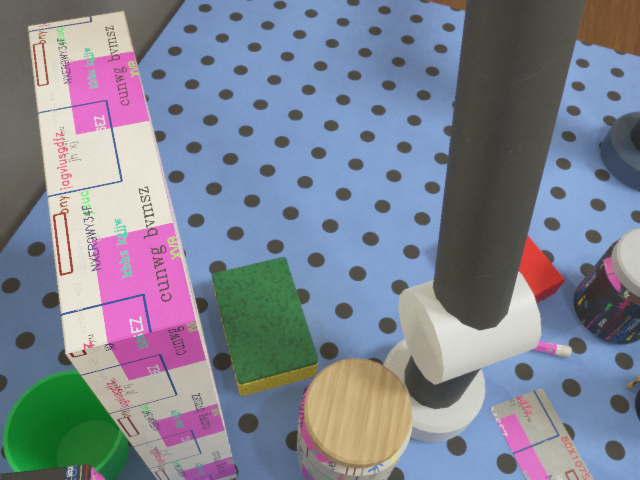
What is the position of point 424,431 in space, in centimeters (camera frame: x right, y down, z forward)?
(8.5, 15.6, 53.0)

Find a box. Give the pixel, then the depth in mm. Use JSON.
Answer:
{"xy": [123, 251], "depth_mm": 296}

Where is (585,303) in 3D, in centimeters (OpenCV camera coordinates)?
(24.6, 5.9, 60.3)

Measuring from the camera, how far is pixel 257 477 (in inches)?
21.00

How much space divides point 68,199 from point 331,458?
246 mm

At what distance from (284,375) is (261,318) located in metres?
0.05

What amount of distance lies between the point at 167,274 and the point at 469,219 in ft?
0.55

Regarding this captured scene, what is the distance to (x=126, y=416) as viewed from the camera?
0.35 m

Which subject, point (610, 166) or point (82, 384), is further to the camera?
point (610, 166)

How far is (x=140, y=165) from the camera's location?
0.32 meters

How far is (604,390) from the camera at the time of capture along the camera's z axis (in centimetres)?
58.8

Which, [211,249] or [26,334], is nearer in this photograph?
[26,334]

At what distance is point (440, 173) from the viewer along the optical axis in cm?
71.3

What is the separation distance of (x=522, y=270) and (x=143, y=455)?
0.38 meters

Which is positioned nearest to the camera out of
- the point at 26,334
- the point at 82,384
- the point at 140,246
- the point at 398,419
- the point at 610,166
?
the point at 140,246

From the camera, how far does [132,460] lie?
1.758 feet

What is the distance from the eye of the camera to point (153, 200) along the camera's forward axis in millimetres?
312

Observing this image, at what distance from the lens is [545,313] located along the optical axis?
62.7cm

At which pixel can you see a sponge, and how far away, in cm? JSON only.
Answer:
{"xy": [264, 326], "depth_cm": 56.6}
